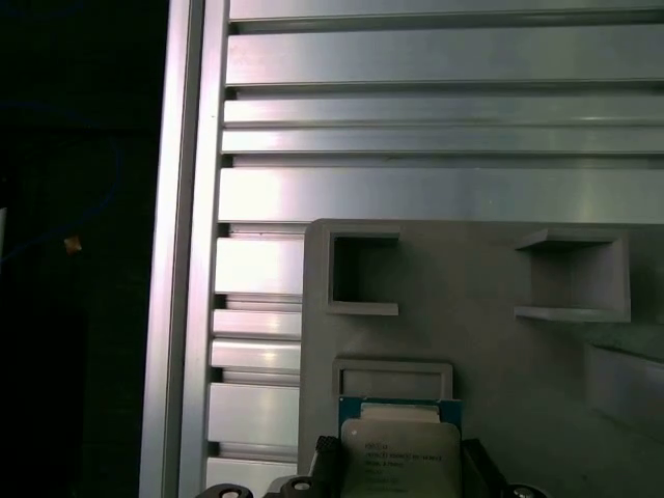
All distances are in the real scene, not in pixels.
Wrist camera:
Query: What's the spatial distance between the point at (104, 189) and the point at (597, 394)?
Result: Somewhere around 132.1 cm.
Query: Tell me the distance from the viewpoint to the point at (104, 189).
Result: That's 120.7 cm.
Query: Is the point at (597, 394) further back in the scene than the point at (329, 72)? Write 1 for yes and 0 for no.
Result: 0
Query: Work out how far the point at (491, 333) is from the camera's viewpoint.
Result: The depth is 20.5 cm.
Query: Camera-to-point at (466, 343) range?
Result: About 20.5 cm.
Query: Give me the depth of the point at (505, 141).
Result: The camera is 21.8 cm from the point at (505, 141).
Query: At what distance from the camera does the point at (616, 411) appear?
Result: Somewhere near 17.8 cm.
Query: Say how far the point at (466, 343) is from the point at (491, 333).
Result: Estimated: 1.3 cm.
